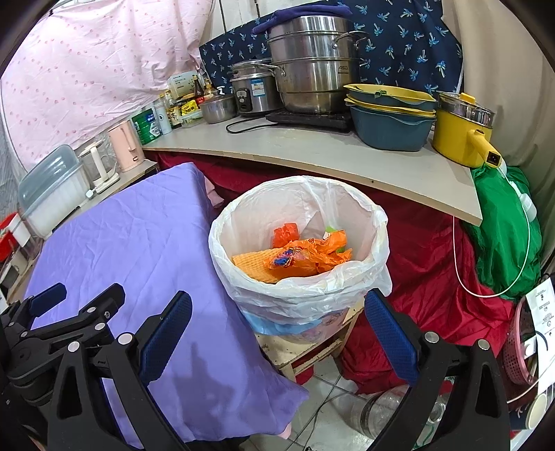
Q1. Answer this for the image: the surface at (461, 266) closer to the camera than the surface at (318, 277)?
A1. No

Q2. dist the surface at (270, 410) to the surface at (180, 282)?
A2. About 209 mm

Q3. Could you estimate how far the surface at (180, 282) is from the camera?
A3. About 282 mm

Q4. Say the depth of the surface at (270, 410).
A4. About 173 mm

Q5. 600 mm: is the surface at (116, 166) farther than that from the camera?
A5. Yes

Q6. Depth to the surface at (128, 311), please.
A6. About 245 mm

